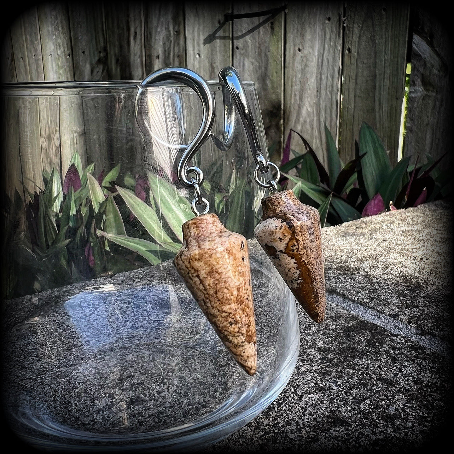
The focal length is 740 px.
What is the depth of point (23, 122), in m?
0.181
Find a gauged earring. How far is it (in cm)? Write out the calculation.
Pixel: (213, 244)
Endpoints: (174, 67), (249, 374)
Size in the image = √((249 − 174)² + (374 − 67)²) = 316 px
Physical size ≈ 7.2 cm
Depth = focal length × physical size ÷ size in the image = 740 × 7.2 ÷ 316 = 16.9 cm
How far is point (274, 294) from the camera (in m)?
0.196
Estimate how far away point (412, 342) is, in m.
0.212
